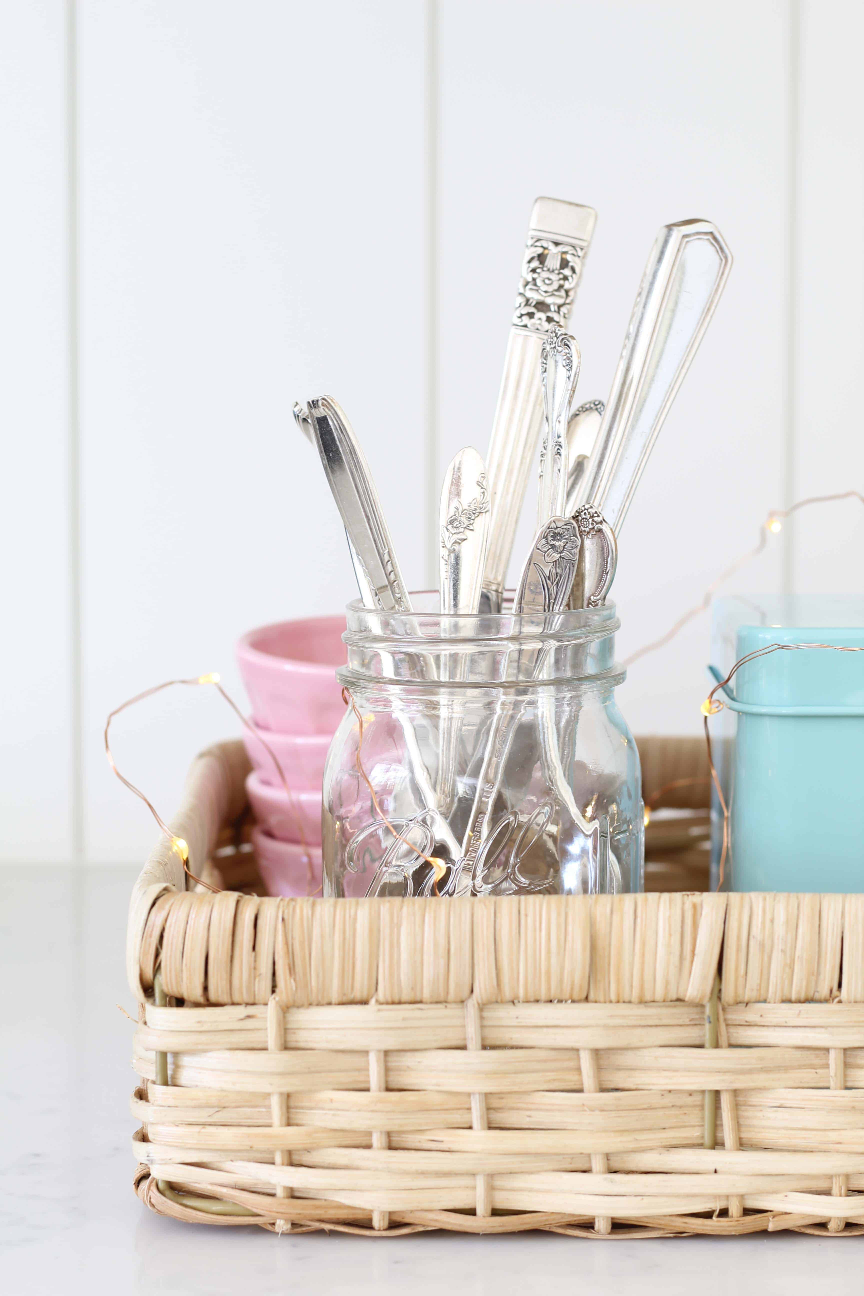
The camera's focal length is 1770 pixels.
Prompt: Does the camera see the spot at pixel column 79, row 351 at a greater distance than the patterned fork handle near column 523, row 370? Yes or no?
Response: yes

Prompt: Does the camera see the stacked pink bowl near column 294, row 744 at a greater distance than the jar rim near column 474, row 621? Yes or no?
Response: yes

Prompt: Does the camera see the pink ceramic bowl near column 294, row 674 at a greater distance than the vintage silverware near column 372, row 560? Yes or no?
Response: yes

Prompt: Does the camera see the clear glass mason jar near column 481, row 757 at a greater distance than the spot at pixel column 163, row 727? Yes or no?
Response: no

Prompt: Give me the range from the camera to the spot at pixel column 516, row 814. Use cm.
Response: 44.6 cm

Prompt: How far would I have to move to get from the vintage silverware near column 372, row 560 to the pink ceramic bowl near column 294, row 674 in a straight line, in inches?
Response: 4.4 in

